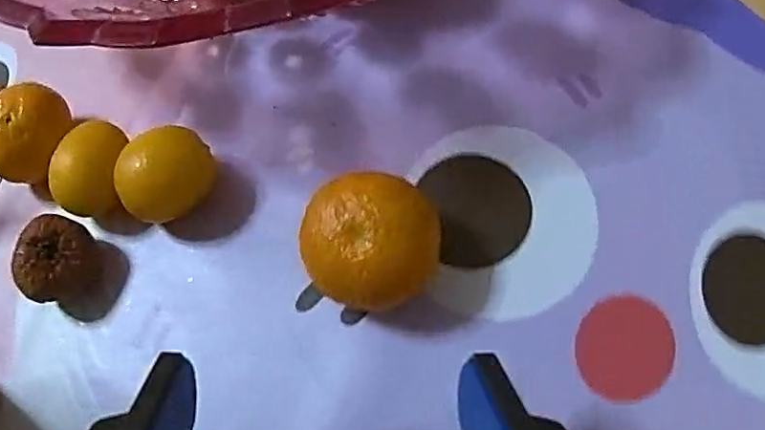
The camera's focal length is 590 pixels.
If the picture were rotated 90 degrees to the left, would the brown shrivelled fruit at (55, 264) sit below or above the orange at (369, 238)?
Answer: below
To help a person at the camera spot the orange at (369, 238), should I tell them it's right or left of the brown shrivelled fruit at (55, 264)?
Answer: right
